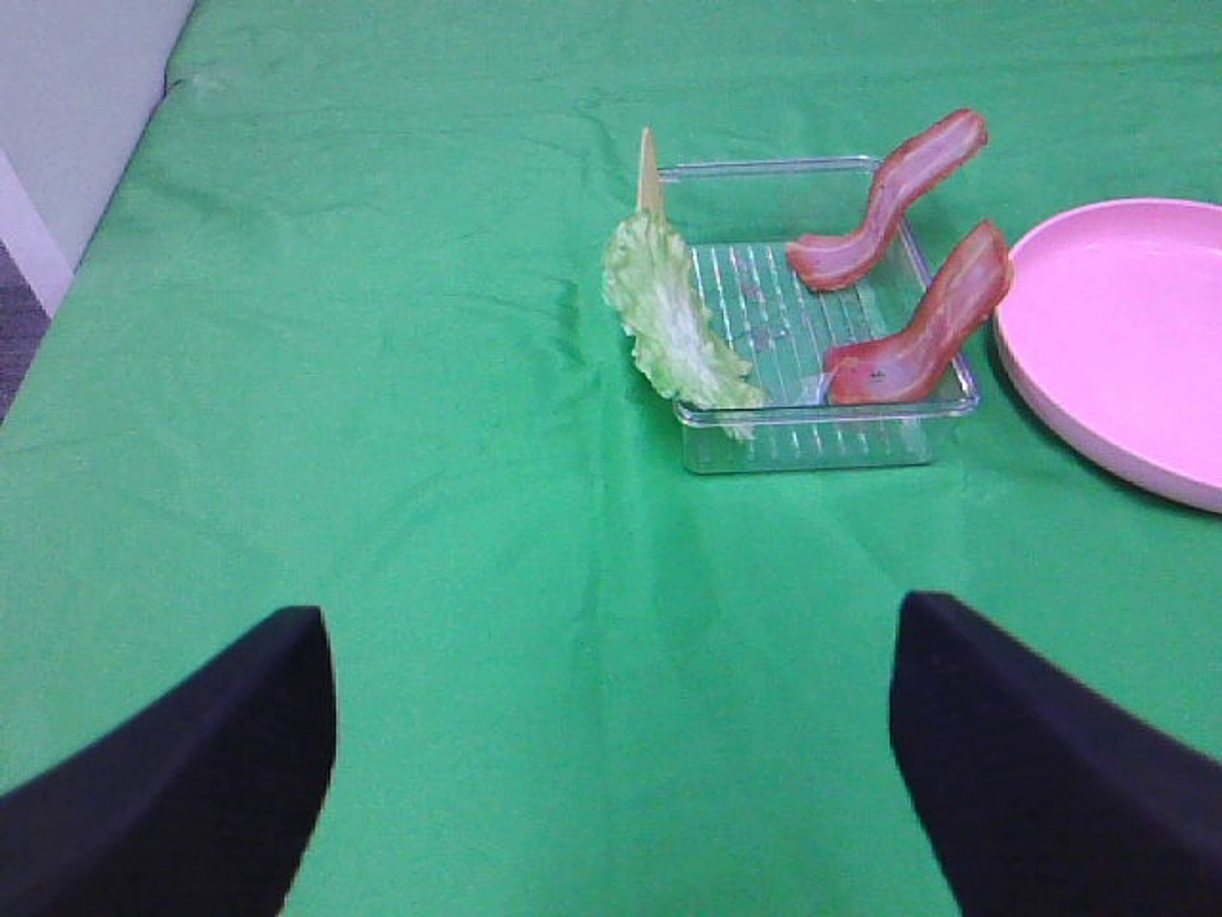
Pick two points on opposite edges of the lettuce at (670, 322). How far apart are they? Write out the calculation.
True span ≈ 9.6 cm
Edges: (617, 225), (717, 408)
Span in the image = √((717 − 617)² + (408 − 225)²) = 209 px
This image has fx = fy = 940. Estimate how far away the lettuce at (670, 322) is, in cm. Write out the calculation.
Depth = focal length × true span / span in the image = 940 × 9.6 / 209 = 43.2 cm
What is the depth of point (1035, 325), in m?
0.501
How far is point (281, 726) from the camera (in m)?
0.102
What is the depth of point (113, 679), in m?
0.385
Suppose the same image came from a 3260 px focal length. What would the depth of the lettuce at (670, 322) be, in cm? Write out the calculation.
Depth = focal length × true span / span in the image = 3260 × 9.6 / 209 = 149.7 cm
